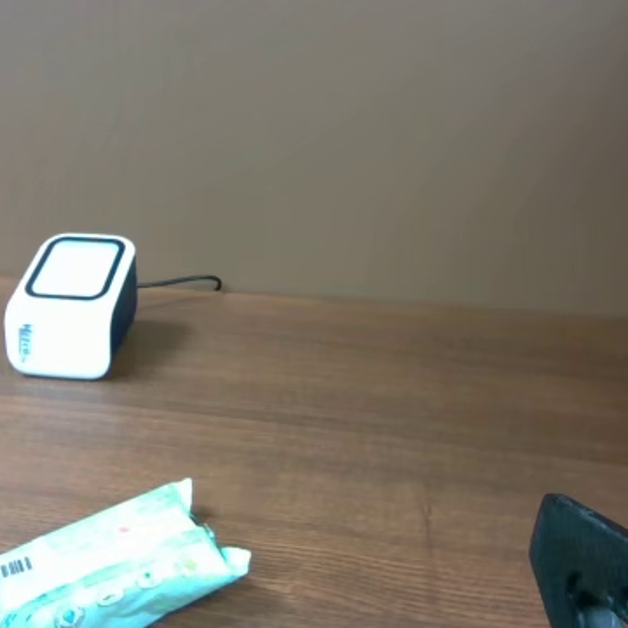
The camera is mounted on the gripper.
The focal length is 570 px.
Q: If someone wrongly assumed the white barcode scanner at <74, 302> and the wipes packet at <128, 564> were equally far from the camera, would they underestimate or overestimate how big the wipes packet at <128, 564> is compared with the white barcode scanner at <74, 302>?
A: Overestimate
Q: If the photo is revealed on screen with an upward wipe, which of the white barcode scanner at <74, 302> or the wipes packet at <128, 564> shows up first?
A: The wipes packet
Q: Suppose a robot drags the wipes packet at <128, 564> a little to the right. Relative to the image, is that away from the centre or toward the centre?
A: Toward the centre
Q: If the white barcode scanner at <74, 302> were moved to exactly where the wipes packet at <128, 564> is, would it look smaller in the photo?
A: No
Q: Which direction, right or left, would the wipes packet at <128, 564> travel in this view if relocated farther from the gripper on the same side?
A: Left
